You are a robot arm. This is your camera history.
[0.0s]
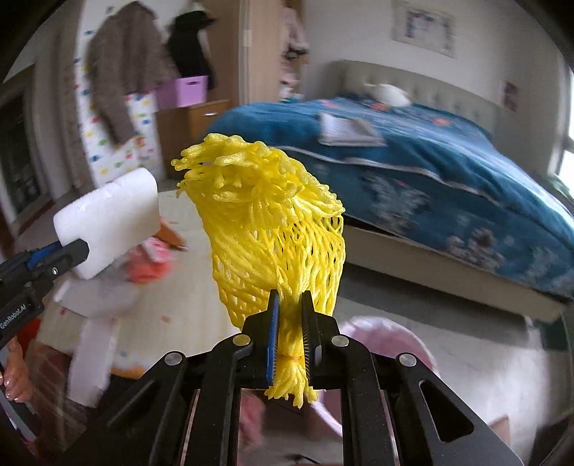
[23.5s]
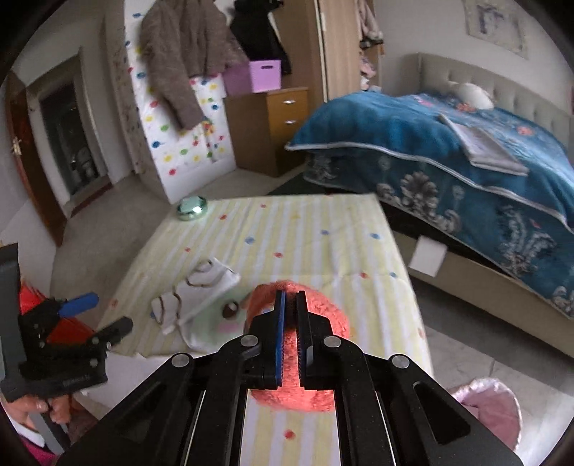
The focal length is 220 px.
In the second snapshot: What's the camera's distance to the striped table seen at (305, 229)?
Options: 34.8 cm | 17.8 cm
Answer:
34.8 cm
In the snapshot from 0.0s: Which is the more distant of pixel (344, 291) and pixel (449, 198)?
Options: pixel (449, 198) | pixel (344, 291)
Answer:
pixel (344, 291)
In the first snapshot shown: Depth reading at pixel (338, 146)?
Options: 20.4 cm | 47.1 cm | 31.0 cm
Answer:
47.1 cm
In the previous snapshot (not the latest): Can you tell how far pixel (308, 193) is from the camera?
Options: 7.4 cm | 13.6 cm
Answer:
13.6 cm
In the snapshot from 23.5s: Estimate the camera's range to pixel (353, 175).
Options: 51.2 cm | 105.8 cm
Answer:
51.2 cm
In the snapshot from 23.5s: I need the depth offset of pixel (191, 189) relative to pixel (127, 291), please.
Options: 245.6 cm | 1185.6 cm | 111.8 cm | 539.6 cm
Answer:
111.8 cm
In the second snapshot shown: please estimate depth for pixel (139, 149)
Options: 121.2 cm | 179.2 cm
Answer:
121.2 cm
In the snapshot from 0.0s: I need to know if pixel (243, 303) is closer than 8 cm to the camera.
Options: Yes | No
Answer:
No
